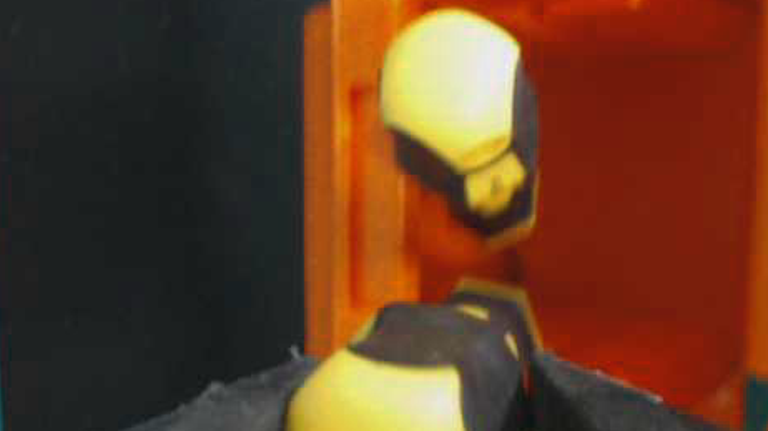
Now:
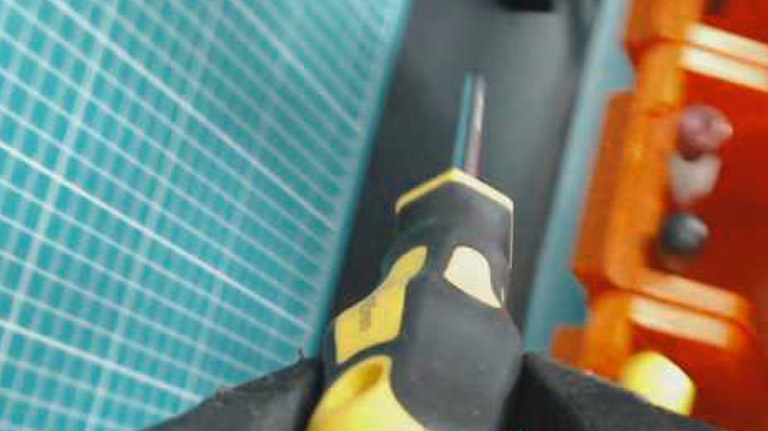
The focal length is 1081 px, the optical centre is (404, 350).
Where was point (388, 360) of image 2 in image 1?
moved
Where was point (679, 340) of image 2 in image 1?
out of view
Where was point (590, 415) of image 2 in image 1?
on the gripper
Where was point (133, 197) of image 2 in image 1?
out of view
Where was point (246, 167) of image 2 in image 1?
out of view
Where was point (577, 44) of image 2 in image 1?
out of view
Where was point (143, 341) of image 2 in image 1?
out of view
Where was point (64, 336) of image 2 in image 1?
out of view
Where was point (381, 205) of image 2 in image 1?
out of view
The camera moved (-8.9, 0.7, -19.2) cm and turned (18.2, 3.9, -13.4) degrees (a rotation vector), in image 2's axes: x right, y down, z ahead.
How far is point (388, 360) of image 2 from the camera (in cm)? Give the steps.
In image 1: it moved, so can't triangulate
Depth ≈ 13.8 cm
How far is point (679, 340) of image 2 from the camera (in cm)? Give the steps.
In image 1: out of view, so can't triangulate
Depth ≈ 41.3 cm
